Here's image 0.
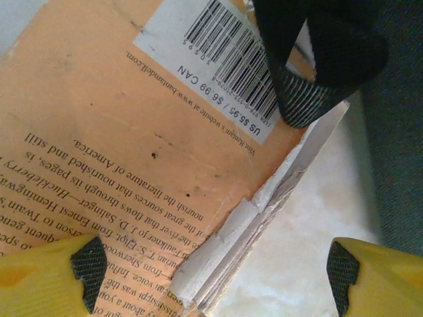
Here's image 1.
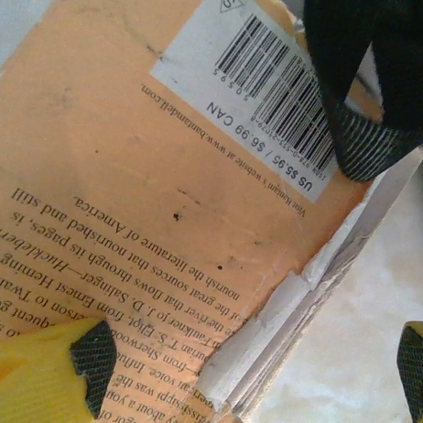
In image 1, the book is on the left.
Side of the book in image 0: left.
